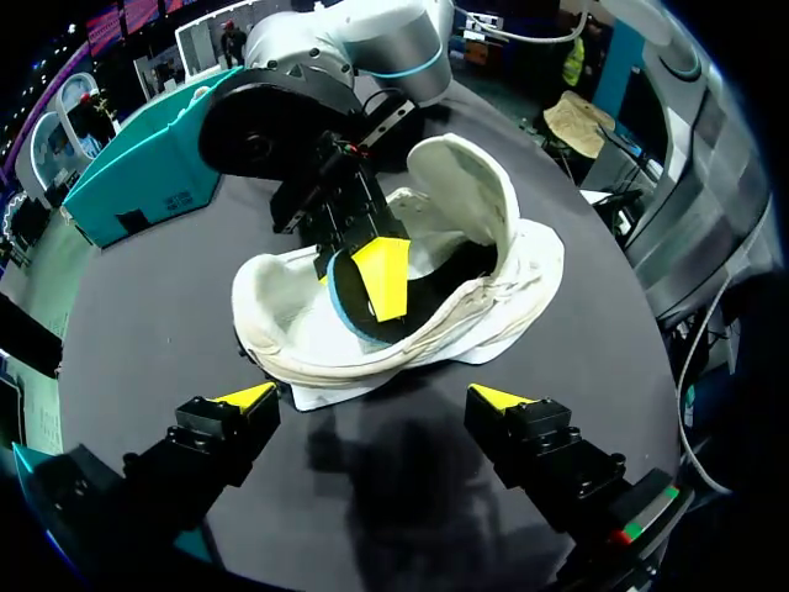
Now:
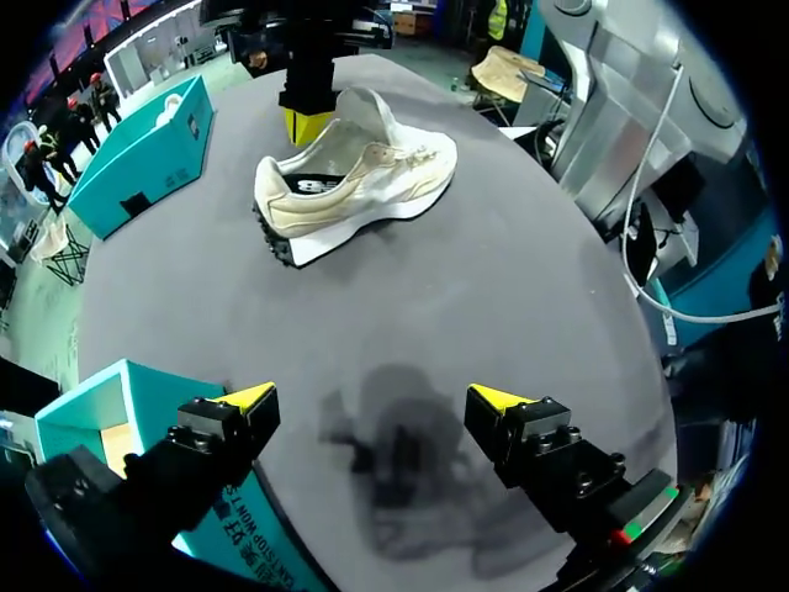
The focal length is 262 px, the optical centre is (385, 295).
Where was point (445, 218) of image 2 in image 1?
[527, 364]
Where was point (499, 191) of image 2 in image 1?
[595, 315]
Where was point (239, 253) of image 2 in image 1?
[228, 355]
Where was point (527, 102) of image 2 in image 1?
[601, 162]
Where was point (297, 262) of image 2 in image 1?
[302, 410]
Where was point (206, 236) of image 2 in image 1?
[194, 306]
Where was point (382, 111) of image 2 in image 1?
[508, 215]
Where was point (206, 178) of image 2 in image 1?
[214, 207]
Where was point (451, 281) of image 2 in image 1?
hidden
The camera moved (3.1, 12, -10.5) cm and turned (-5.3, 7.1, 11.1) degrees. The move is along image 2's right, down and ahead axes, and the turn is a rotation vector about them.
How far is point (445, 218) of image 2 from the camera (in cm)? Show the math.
Match in image 1: (527, 364)
Lens distortion: too large to triangulate
Estimated depth ≈ 33.0 cm
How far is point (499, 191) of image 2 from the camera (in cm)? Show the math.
Match in image 1: (595, 315)
Lens distortion: too large to triangulate
Estimated depth ≈ 36.2 cm
